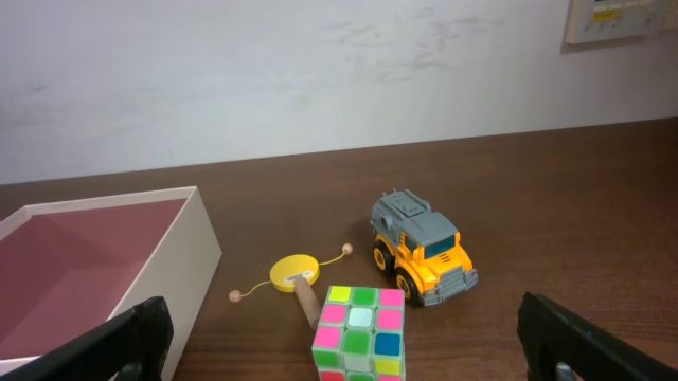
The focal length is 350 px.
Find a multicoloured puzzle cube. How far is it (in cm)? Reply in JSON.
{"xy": [358, 348], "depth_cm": 21.3}
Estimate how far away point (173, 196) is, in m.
0.35
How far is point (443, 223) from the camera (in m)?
0.30
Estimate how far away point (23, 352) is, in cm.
30.5
